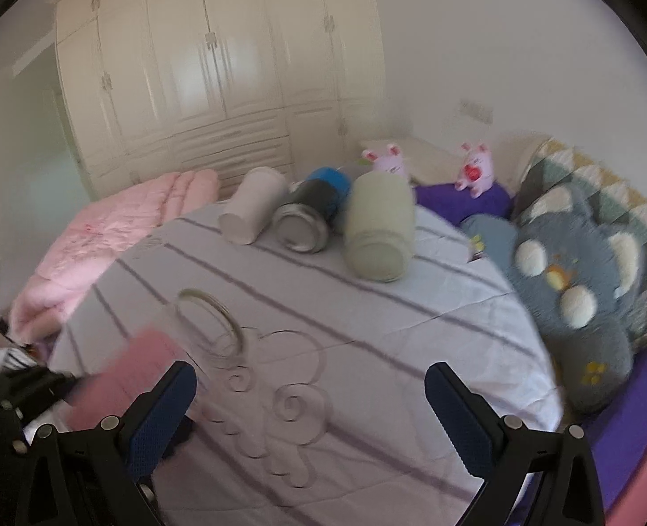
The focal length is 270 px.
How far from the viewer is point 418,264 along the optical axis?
272 mm

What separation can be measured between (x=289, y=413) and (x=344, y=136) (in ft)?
6.721

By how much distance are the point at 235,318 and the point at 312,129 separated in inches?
74.15

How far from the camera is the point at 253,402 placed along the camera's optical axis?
0.554 feet

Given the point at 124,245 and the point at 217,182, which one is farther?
the point at 217,182

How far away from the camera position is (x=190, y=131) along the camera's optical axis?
1585 mm

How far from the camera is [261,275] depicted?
28.2 cm

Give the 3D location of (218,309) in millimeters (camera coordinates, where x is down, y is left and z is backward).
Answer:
(43, 101, -247)

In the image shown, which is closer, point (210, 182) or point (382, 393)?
point (382, 393)

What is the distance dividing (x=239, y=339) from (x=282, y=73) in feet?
6.259

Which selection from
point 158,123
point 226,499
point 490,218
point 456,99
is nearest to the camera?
point 226,499

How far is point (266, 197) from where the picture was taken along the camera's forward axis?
1.095 ft

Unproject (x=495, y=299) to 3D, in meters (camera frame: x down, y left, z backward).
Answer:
(0.031, -0.164, -0.222)

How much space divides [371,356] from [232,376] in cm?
10.7

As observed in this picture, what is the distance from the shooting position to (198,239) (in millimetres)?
356

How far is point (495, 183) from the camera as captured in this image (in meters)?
0.727

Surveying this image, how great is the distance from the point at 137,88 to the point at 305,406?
2127 millimetres

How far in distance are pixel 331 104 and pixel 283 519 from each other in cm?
208.8

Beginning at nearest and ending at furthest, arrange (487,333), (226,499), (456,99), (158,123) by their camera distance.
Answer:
(226,499) → (487,333) → (456,99) → (158,123)

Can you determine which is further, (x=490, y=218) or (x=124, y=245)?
(x=124, y=245)

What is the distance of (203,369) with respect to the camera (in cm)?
19.3

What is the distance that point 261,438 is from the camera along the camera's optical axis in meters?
0.147

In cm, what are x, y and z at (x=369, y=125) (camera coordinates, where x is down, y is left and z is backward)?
(-105.5, -36.2, -189.8)
